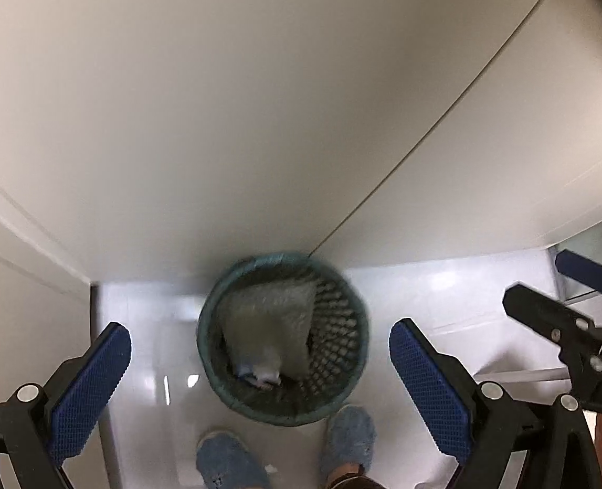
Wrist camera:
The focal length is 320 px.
Depth of point (263, 78) from the viewer? Roughly is fine. Answer: 7 inches.
Give me the range from the camera to point (491, 279). Roughly is fine. Answer: 39 inches.
Between point (126, 67) and point (382, 293), what's closest to the camera? Answer: Point (126, 67).
What's the range from the camera to point (268, 216)? Roughly is fine. Answer: 15 inches.
